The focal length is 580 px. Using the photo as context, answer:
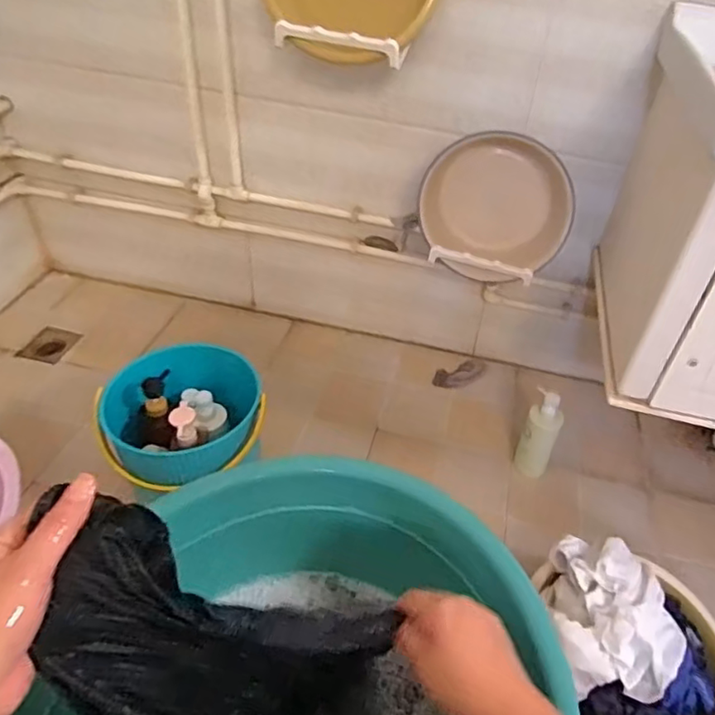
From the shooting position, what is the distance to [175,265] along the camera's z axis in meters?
1.730

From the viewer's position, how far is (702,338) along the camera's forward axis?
772mm

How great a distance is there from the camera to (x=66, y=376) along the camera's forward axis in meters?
1.473

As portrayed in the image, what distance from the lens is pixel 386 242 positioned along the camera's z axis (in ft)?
4.292

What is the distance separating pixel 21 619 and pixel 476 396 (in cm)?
115.8

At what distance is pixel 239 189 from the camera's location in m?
1.321

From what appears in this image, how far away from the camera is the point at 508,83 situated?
1.036 m

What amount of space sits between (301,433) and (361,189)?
0.549 meters

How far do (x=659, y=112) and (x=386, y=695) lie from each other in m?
0.950

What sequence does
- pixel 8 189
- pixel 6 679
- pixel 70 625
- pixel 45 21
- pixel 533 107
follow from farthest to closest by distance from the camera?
pixel 8 189 → pixel 45 21 → pixel 533 107 → pixel 70 625 → pixel 6 679

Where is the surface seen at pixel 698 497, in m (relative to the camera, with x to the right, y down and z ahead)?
(0.771, 0.313, 1.268)

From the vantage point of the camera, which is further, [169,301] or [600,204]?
[169,301]

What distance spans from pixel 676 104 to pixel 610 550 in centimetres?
70.5

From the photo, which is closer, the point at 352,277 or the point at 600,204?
the point at 600,204

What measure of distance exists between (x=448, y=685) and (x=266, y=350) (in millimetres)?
1112

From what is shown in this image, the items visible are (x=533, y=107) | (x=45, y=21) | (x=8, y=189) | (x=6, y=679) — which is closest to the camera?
(x=6, y=679)

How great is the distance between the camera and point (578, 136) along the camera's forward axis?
105.4 cm

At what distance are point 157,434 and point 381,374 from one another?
0.553m

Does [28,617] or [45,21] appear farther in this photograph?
[45,21]

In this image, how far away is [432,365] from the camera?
1.489 meters

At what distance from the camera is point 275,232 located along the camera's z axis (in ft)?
4.544

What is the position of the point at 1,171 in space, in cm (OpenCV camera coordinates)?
(-82.9, -44.4, 141.9)

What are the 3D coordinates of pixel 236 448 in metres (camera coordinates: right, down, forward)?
(-0.200, 0.147, 1.029)
